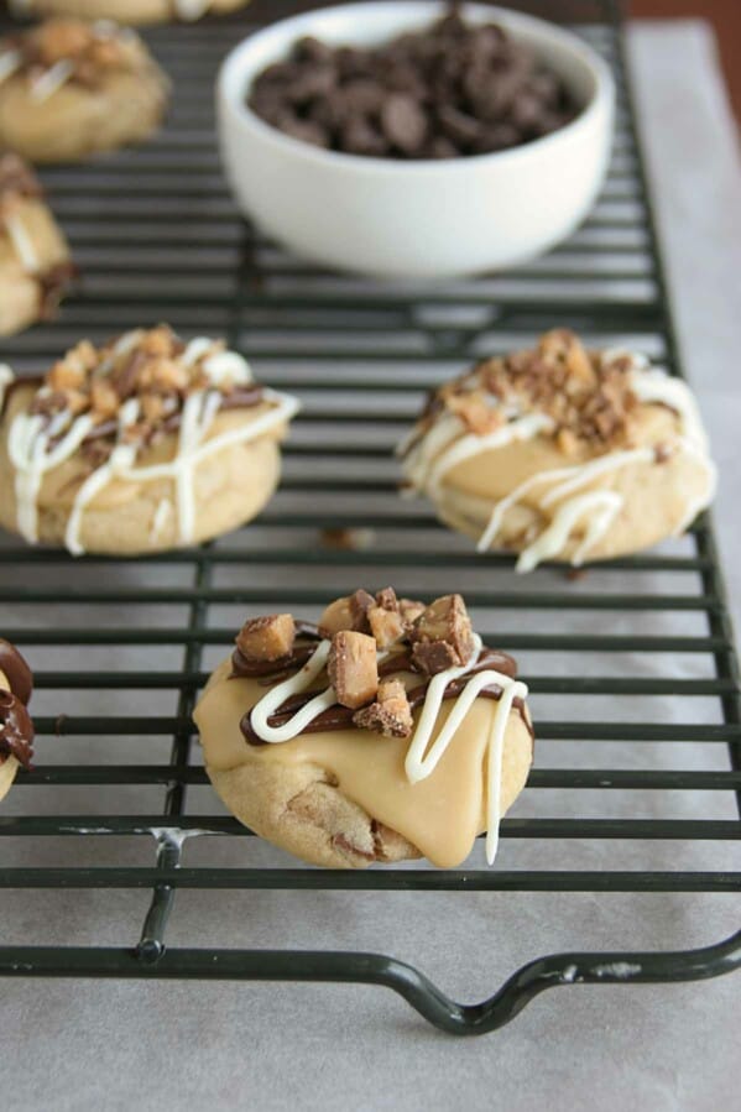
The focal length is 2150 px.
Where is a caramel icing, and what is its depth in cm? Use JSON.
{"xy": [382, 767], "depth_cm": 39.6}
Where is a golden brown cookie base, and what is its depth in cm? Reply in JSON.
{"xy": [343, 792], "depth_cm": 39.9}
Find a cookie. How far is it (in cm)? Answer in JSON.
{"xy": [368, 731], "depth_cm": 40.0}
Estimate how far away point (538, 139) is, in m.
0.541
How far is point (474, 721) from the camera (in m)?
0.402
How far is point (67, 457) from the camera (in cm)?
47.0
